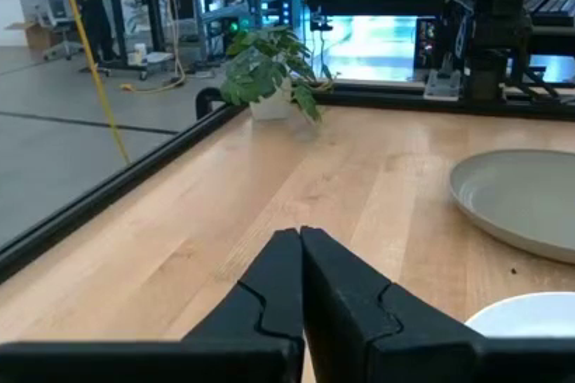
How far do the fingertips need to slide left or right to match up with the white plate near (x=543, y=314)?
Roughly 17.6 cm right.
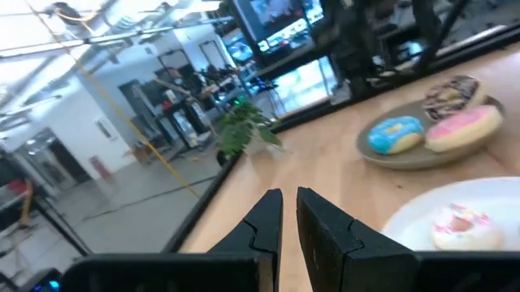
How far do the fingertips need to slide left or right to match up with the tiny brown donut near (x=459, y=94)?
Roughly 28.0 cm right.
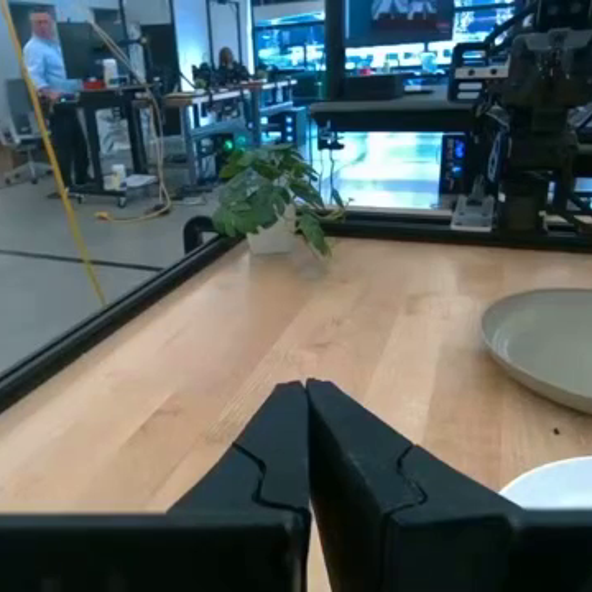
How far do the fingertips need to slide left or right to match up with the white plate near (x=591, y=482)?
Roughly 17.6 cm right.
